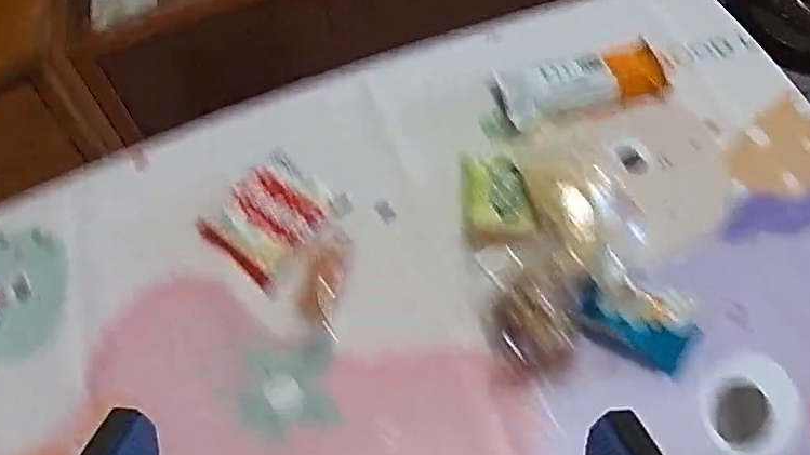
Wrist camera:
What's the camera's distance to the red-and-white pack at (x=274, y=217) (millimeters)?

approx. 447mm

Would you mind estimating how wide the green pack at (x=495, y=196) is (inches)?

approx. 1.7in

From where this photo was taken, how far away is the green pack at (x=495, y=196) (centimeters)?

approx. 41.1cm

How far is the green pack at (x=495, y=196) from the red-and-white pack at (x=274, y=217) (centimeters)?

approx. 14.8cm

